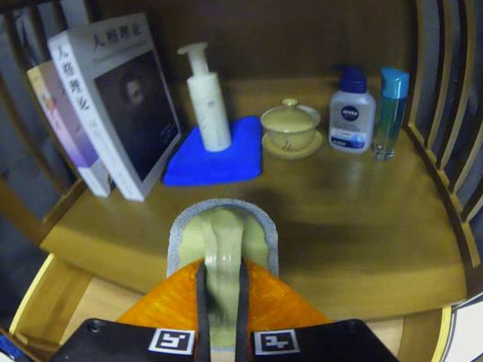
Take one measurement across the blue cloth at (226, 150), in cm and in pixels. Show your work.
Real size ≈ 12.7 cm
Edges: (172, 157), (260, 146)
Size in pixels = √((260 - 172)² + (157 - 146)²) = 89 px
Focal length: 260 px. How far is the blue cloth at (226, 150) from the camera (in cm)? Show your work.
Depth = focal length · real size / size in pixels = 260 · 12.7 / 89 = 37.1 cm
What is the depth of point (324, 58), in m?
0.34
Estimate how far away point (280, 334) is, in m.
0.06
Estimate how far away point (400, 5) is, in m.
0.24
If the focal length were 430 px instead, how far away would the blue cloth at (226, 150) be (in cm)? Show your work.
Depth = focal length · real size / size in pixels = 430 · 12.7 / 89 = 61.4 cm
